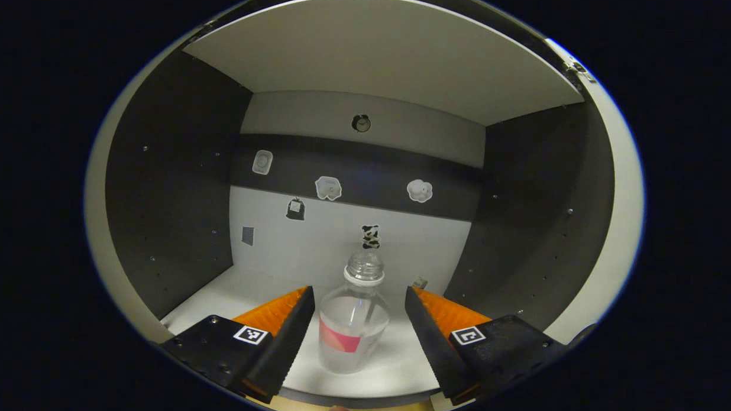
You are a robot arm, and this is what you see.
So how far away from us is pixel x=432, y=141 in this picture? 12.1 in from the camera.
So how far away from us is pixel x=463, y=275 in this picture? 12.2 in from the camera.
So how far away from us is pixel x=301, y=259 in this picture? 13.4 in from the camera.
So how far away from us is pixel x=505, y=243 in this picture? 8.7 in from the camera.
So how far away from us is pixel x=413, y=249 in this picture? 13.3 in from the camera.
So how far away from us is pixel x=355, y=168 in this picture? 12.4 in from the camera.
